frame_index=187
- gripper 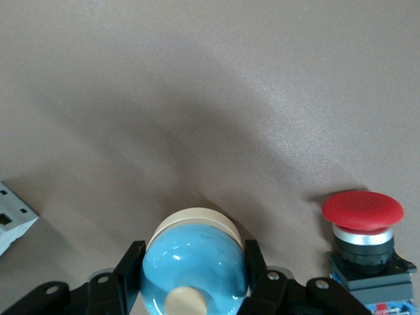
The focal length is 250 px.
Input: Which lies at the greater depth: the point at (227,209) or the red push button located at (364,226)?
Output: point at (227,209)
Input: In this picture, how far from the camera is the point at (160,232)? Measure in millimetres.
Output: 140
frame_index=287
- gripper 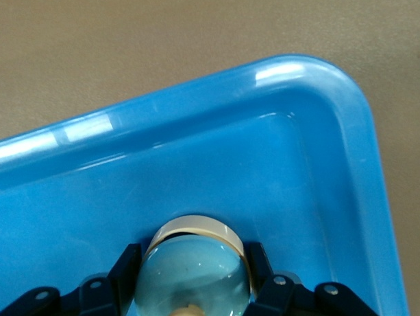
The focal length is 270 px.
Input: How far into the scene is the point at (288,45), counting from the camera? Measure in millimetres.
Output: 135
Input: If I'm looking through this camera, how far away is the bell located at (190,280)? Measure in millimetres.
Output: 119
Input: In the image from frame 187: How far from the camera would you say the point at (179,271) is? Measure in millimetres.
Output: 118
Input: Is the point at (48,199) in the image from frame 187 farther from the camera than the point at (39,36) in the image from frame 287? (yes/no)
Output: Yes
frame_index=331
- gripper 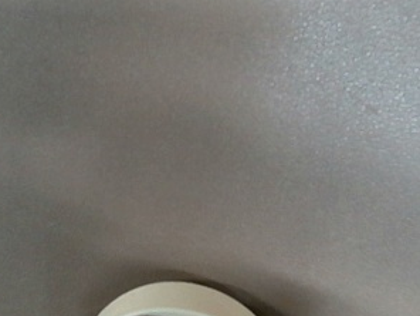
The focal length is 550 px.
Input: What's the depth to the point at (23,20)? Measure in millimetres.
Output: 141
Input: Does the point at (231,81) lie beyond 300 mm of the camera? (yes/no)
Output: No
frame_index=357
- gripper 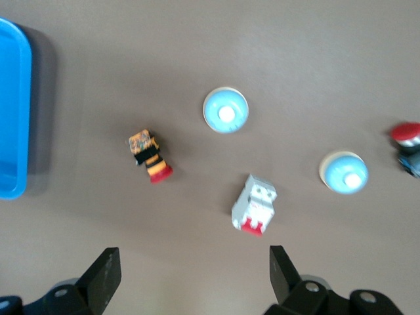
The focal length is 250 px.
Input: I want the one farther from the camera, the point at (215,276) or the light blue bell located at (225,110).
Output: point at (215,276)
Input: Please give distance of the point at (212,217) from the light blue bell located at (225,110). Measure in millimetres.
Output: 192
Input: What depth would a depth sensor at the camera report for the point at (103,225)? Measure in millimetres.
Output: 445
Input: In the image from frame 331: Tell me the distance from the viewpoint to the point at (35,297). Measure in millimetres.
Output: 155
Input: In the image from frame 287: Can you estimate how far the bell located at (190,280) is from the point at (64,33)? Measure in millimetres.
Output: 140
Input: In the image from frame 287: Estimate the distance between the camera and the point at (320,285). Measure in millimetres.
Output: 107
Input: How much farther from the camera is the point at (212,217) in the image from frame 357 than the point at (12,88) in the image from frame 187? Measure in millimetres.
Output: 274
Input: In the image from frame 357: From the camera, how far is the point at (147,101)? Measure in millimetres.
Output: 369
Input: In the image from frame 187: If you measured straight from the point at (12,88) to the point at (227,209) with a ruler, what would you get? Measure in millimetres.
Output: 154
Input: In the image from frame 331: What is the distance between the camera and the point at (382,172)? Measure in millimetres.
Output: 147
